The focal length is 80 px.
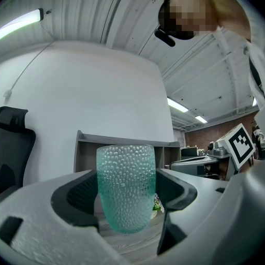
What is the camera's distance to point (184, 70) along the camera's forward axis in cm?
134.6

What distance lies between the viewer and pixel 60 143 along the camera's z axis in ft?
1.35

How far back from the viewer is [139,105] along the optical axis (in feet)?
2.58

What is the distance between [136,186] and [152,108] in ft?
2.90

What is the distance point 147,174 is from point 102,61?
117.4 cm

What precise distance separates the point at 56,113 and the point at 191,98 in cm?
337.2

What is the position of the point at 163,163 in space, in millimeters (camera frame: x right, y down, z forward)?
(255, 252, 590)

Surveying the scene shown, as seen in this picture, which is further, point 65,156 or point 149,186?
point 65,156

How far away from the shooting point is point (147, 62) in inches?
44.13

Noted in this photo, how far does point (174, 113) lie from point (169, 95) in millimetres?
1371

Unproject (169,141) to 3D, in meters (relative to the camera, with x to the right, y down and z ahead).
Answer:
(0.433, 0.105, 0.874)

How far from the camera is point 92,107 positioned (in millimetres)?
568

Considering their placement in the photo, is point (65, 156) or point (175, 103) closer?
point (65, 156)

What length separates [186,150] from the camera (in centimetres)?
252.5

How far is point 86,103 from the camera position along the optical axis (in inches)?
21.58

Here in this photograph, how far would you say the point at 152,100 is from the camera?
0.90 metres

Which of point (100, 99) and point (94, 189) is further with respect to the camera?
point (100, 99)
